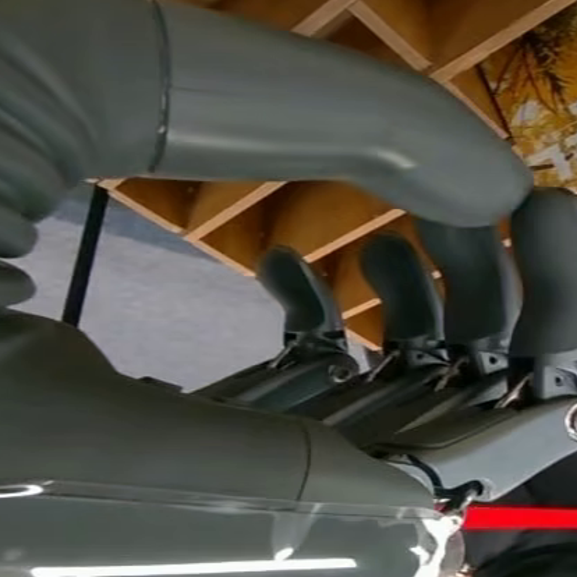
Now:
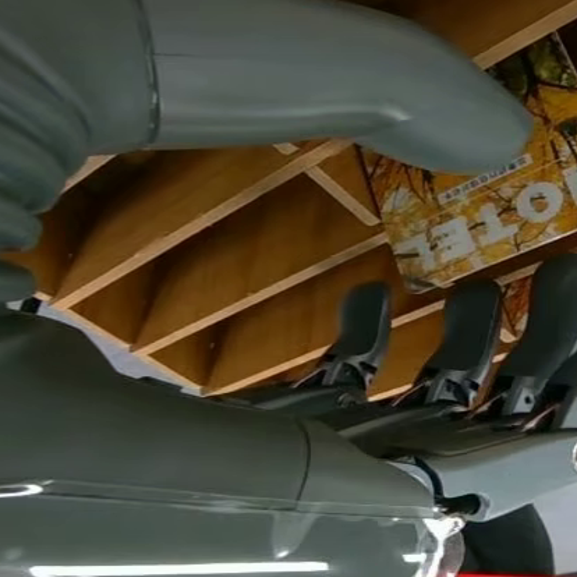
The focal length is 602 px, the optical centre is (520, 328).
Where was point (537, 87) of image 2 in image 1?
out of view
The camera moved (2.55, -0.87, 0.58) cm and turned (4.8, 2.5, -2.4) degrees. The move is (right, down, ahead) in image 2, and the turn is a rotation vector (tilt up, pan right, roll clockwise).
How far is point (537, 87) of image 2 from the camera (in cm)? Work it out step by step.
In image 1: out of view, so can't triangulate
Depth ≈ 12.9 cm
